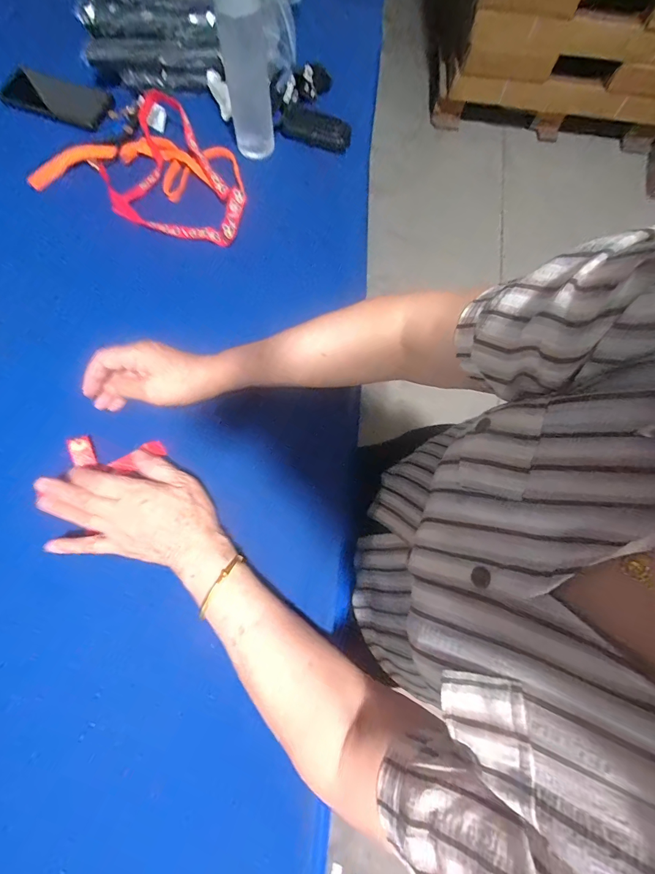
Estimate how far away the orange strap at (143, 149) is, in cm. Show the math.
Opposite edges: (37, 168), (241, 184)
Actual size: about 31.2 cm
Size in the image = sqrt((241 - 37)^2 + (184 - 168)^2) = 205 px
Focal length: about 370 px
Depth = focal length * actual size / size in the image = 370 * 31.2 / 205 = 56.3 cm
